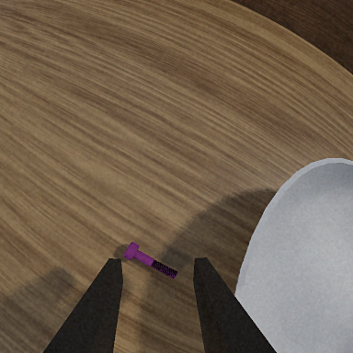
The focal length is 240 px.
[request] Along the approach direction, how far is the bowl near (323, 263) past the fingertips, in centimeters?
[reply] Along the tool axis, the bowl near (323, 263) sits beyond the tool tip by 3.2 centimeters.
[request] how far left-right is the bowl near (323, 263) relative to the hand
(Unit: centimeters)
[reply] For the fingers to line up with the bowl near (323, 263), the hand should shift 11.2 centimeters to the right.
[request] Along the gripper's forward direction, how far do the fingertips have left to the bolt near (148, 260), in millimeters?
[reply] For the fingertips to be even with the bolt near (148, 260), the arm must advance 27 millimeters.
